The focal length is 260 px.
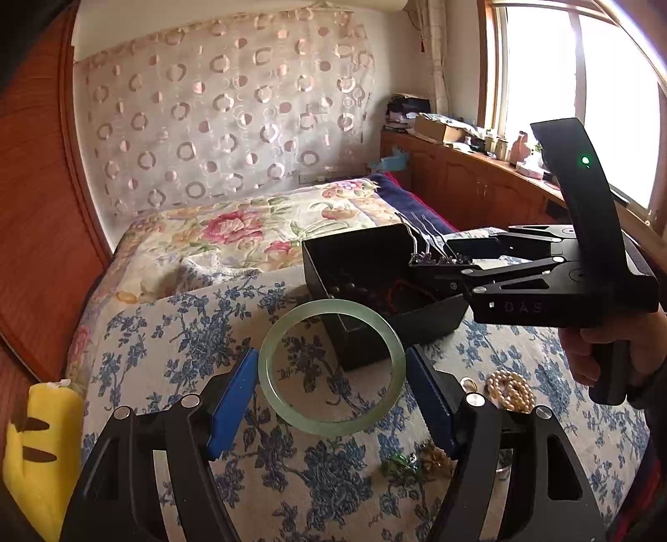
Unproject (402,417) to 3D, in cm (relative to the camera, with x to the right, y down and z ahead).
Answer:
(5.5, 10.5, 17.8)

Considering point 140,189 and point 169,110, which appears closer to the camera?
point 169,110

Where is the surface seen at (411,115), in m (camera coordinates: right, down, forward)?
(0.634, -1.358, 1.675)

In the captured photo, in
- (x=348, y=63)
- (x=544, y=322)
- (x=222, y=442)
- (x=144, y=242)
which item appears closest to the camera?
(x=222, y=442)

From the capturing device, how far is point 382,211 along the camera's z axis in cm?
111.8

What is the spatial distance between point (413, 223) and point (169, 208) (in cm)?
179.0

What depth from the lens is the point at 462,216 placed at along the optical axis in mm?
1472

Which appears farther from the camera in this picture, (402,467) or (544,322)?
(402,467)

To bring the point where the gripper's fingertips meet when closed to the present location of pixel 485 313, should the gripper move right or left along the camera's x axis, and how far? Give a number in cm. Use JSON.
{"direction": "right", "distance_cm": 8.1}

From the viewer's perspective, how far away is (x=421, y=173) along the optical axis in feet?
5.58

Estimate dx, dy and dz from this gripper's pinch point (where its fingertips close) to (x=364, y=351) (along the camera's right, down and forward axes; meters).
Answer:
(0.025, 0.019, 0.066)

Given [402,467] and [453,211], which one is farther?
[453,211]

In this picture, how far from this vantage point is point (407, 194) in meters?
1.23

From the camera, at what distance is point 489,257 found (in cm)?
19.2

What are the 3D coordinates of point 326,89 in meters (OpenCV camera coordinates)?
(-0.049, -1.491, 1.561)

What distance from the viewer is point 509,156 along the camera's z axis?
3.981ft

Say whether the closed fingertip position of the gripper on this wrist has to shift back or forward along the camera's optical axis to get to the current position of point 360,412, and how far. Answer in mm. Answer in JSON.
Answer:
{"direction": "forward", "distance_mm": 52}

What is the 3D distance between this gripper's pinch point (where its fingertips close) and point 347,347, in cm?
5.8

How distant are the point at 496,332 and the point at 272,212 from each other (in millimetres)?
1059

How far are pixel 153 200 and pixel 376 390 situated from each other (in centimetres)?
212.1

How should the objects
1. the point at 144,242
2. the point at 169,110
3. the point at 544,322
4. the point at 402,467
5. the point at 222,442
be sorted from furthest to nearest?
the point at 169,110 → the point at 144,242 → the point at 402,467 → the point at 544,322 → the point at 222,442

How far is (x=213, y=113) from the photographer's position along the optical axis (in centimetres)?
138.9

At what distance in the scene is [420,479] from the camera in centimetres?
13.7

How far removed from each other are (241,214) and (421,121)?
1.43 meters

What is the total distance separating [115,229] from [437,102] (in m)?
2.82

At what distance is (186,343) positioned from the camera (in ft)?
0.76

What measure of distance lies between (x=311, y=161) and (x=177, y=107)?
3.851ft
